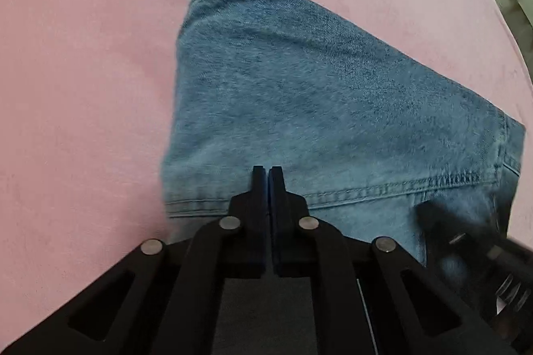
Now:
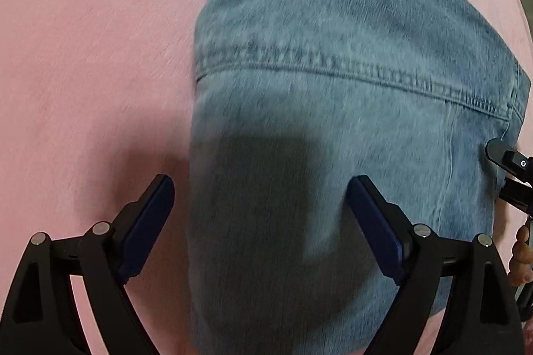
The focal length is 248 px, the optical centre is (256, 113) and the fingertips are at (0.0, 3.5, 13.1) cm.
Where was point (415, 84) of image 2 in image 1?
[365, 194]
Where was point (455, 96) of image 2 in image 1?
[419, 187]
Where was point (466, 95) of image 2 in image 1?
[436, 178]
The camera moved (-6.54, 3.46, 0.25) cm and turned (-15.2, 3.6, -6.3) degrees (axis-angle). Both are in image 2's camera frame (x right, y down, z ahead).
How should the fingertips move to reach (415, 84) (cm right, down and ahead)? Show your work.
Match in image 1: (365, 194)
Lens distortion: too large to triangulate
Depth ≈ 14.4 cm
Right of the camera ≈ 10.9 cm
Down from the camera ≈ -1.9 cm
Offset = (right, down, depth) − fingertips = (10.9, -1.9, 14.4) − (0.0, 3.5, 13.1) = (10.9, -5.4, 1.3) cm
Between the fingers? no
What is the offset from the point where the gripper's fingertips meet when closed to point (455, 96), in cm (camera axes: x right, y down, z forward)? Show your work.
Match in image 1: (419, 187)
Lens distortion: too large to triangulate
Depth ≈ 15.0 cm
Right of the camera ≈ 15.8 cm
Down from the camera ≈ -1.3 cm
Offset = (right, down, depth) − fingertips = (15.8, -1.3, 15.0) − (0.0, 3.5, 13.1) = (15.8, -4.8, 1.9) cm
Between the fingers? no
